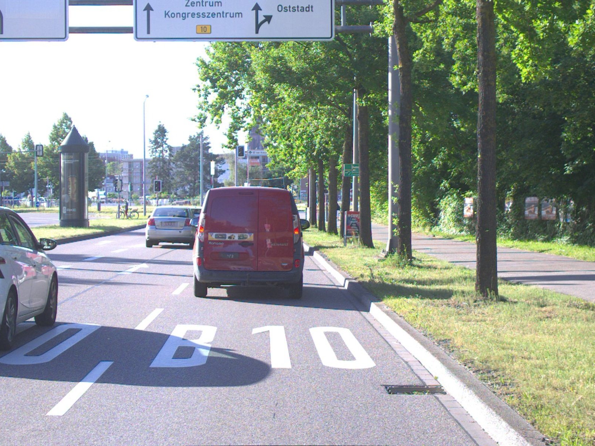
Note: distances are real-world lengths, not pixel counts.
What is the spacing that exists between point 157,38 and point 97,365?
21.3m

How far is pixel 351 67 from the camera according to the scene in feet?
111

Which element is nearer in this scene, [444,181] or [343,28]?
[343,28]

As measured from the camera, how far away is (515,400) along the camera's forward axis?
895cm

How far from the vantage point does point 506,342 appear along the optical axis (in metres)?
12.4

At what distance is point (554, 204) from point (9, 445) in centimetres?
4076

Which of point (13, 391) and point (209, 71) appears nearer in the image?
point (13, 391)

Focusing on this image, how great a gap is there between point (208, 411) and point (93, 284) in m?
13.4

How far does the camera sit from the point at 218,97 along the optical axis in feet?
182

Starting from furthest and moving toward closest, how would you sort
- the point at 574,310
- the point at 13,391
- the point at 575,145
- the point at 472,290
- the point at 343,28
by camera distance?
the point at 575,145 → the point at 343,28 → the point at 472,290 → the point at 574,310 → the point at 13,391

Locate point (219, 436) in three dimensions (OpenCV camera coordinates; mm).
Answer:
(-499, 1364, 8181)

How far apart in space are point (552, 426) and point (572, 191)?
126 ft

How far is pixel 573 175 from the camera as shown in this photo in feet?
135

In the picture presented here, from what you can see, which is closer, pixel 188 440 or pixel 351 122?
pixel 188 440

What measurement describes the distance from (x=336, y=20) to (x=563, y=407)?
2417 cm

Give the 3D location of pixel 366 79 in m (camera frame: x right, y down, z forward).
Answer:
(2.02, -4.19, 37.41)

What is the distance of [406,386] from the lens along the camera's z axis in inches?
416

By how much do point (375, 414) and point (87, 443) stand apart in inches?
87.8

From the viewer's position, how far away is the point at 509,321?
14.6 meters

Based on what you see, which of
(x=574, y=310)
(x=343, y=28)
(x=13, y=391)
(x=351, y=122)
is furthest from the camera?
(x=351, y=122)

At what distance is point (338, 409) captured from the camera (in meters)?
9.32

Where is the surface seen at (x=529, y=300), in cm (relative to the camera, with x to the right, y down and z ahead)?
(309, 103, 1700)

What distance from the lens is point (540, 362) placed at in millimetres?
10794
